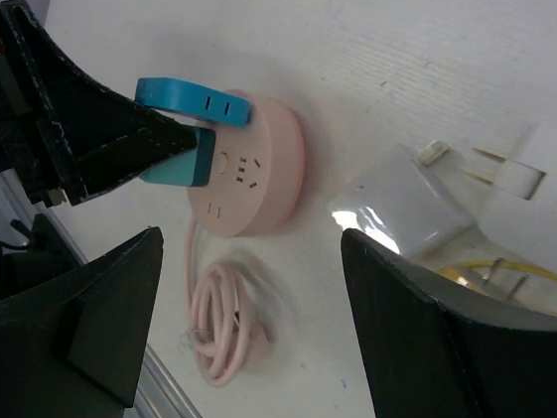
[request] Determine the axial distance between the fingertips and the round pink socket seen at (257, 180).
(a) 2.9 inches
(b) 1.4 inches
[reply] (a)
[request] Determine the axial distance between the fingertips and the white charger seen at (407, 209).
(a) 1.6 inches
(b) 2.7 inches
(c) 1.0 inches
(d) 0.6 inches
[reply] (a)
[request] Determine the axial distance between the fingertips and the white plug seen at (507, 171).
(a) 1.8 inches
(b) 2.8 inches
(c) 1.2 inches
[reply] (a)
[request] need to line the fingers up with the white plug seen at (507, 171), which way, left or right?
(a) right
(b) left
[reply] (a)
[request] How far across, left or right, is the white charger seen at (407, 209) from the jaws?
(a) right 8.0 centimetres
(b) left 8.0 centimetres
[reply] (a)
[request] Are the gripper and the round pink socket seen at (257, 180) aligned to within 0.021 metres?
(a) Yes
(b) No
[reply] (b)
